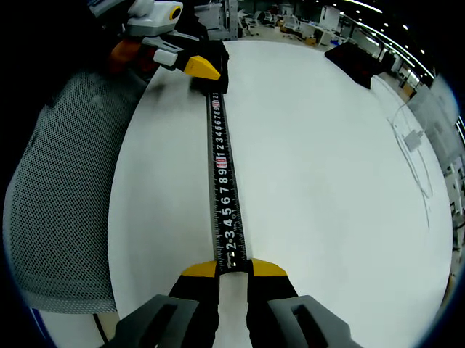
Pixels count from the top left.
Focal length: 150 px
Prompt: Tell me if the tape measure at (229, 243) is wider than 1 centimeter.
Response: yep

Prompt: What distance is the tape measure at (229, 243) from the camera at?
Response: 11.3 centimeters

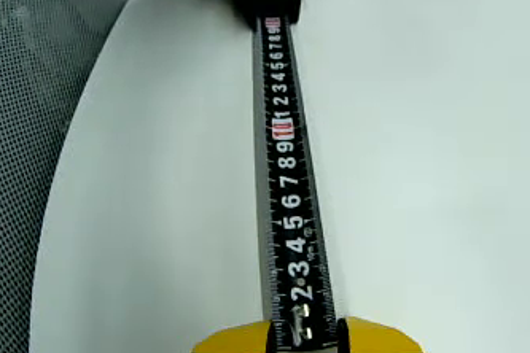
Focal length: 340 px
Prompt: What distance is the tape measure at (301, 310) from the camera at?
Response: 11.8 centimeters

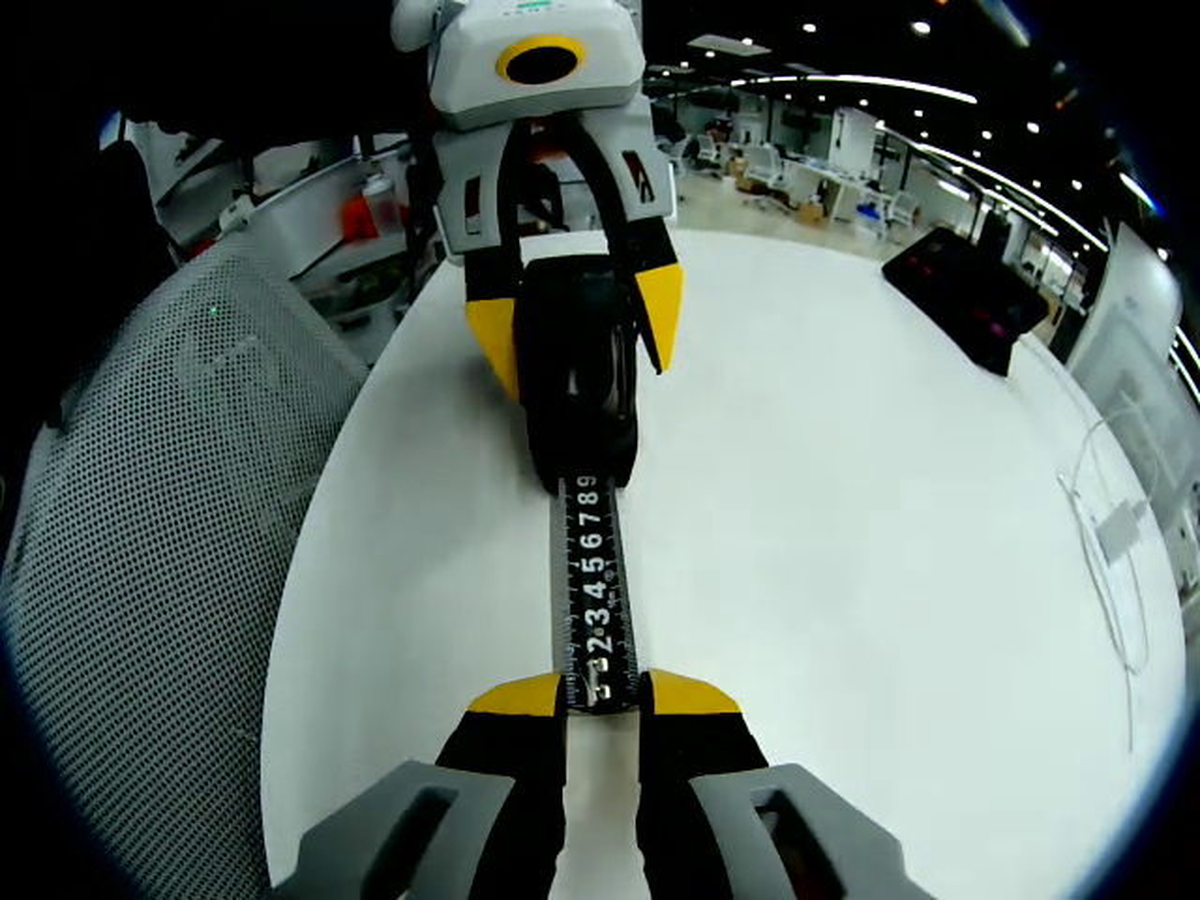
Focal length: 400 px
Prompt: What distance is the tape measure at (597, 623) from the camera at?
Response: 12.6 centimeters

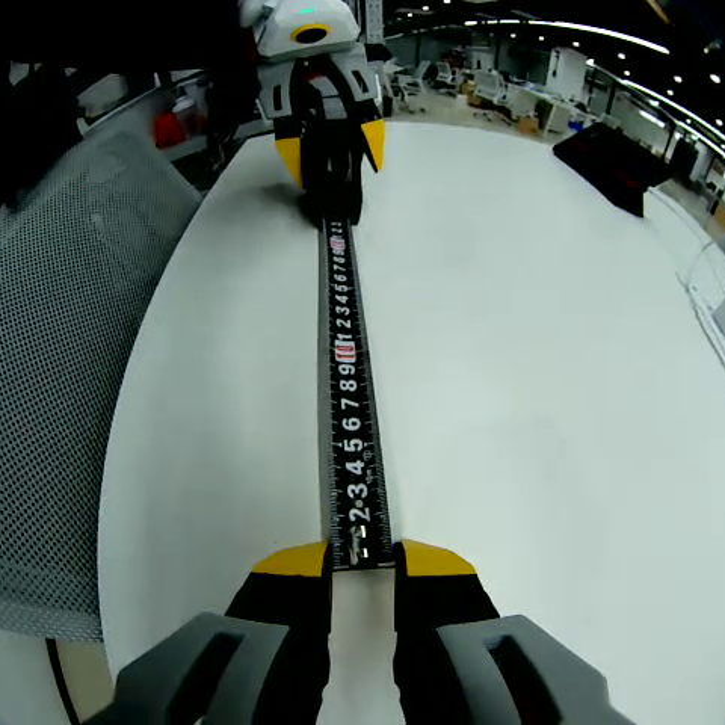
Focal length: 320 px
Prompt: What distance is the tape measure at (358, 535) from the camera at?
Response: 11.5 centimeters

